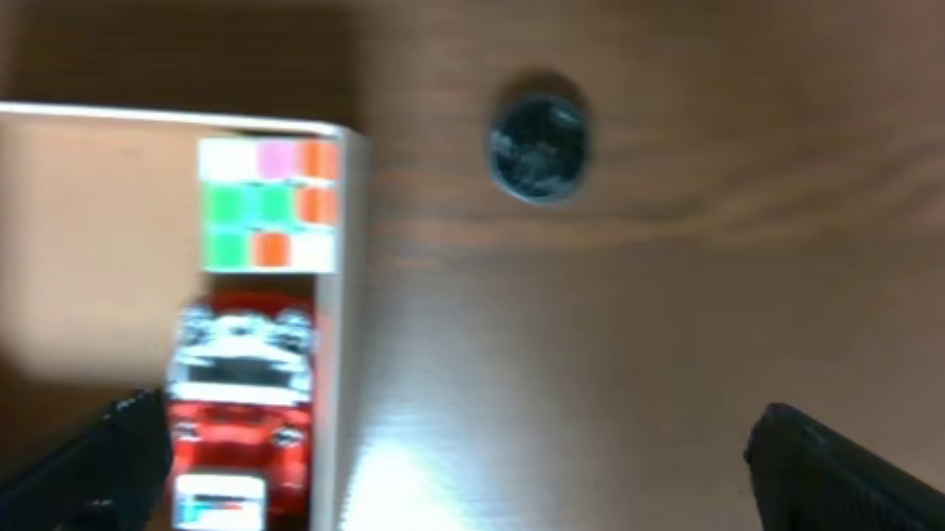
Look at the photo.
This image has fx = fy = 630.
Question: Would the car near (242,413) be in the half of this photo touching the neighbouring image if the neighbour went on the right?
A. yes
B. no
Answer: B. no

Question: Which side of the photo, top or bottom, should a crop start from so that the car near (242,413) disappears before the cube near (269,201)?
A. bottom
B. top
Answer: A. bottom

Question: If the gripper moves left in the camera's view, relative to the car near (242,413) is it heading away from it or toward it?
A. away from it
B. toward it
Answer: B. toward it

